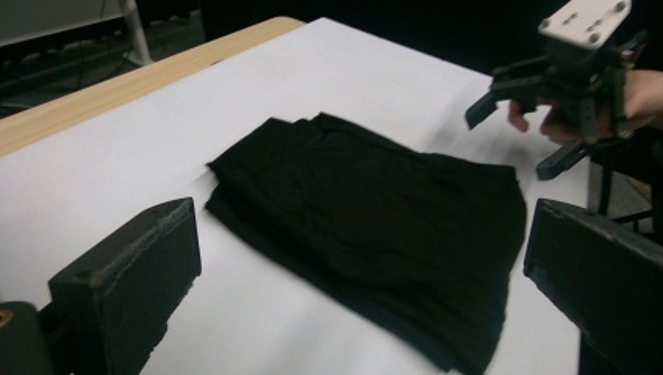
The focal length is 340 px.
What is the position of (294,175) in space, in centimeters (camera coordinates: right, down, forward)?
(-3.6, -1.2, 32.8)

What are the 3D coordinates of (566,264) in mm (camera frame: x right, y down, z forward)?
(53, 17, 76)

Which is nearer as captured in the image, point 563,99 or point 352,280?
point 352,280

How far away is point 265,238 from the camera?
0.947 feet

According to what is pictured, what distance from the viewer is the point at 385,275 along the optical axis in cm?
26.9

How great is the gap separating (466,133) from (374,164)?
15.9cm

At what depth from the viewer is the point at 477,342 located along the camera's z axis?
9.35 inches

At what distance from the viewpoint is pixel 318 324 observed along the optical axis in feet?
0.81

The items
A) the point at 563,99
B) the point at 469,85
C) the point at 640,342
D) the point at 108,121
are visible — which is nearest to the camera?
the point at 640,342

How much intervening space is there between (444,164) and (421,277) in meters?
0.15

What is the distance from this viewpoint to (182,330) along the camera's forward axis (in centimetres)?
23.2

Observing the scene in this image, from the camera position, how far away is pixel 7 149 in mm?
353

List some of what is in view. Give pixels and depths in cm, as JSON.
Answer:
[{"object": "garment", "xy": [376, 227], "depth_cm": 30.1}]

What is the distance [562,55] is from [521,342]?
0.25 metres

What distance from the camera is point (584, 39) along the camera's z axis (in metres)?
0.28

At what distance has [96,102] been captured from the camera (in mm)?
426

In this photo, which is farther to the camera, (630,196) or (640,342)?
(630,196)

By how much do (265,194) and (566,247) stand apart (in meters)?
0.25
